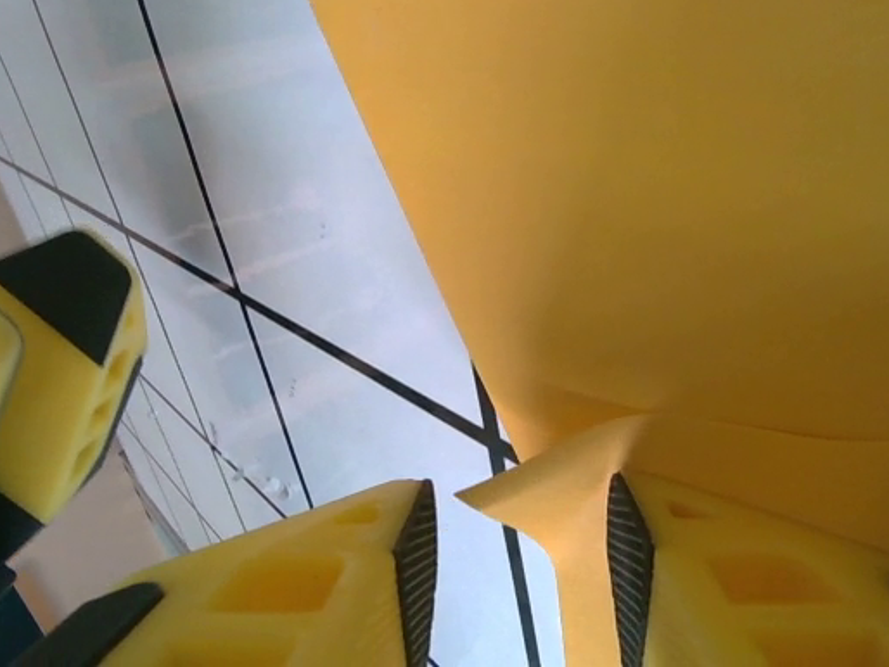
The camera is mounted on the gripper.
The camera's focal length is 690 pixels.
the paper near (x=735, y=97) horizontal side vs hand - right
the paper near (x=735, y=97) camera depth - 6.0 centimeters
